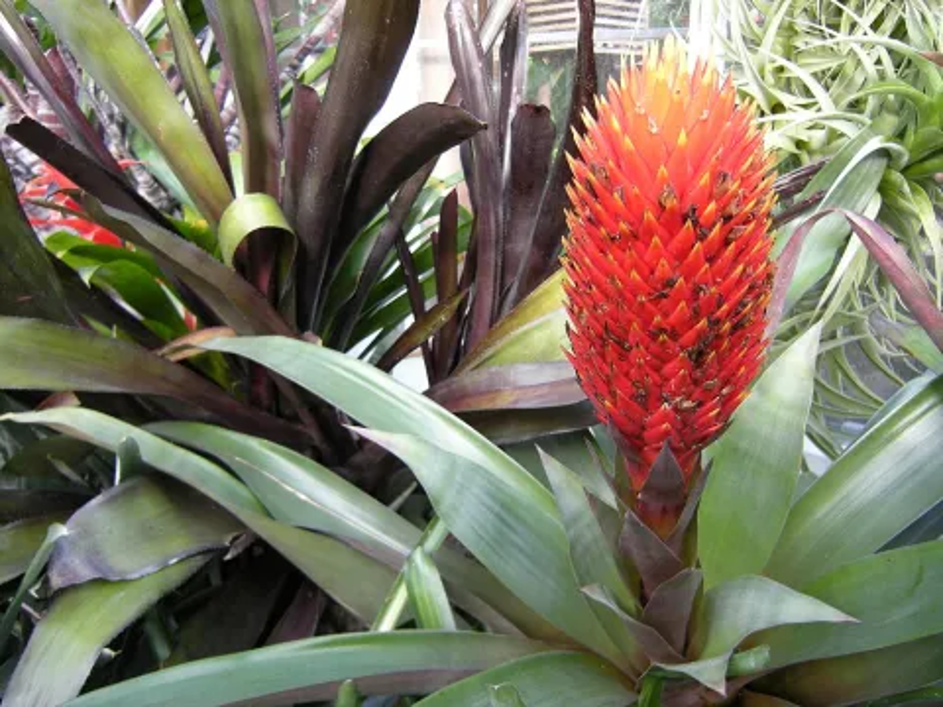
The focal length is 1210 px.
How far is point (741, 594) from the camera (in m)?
0.434
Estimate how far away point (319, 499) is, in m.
0.536
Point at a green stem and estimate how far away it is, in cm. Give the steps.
Pixel: (401, 582)
Edges: (378, 631), (441, 521)
Apparent size = √((441 - 378)² + (631 - 521)²) = 127 px
True size ≈ 5.1 cm
Depth = focal length · true size / apparent size = 1210 · 5.1 / 127 = 48.6 cm
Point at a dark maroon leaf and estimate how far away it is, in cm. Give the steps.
Pixel: (525, 189)
Edges: (505, 313), (537, 107)
Apparent size = √((537 - 505)² + (313 - 107)²) = 208 px
True size ≈ 10.8 cm
Depth = focal length · true size / apparent size = 1210 · 10.8 / 208 = 62.8 cm
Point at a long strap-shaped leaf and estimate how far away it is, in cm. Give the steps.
Pixel: (346, 517)
Edges: (162, 423), (551, 635)
Apparent size = √((551 - 162)² + (635 - 423)²) = 443 px
True size ≈ 19.7 cm
Depth = focal length · true size / apparent size = 1210 · 19.7 / 443 = 53.8 cm
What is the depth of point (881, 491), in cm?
48.5
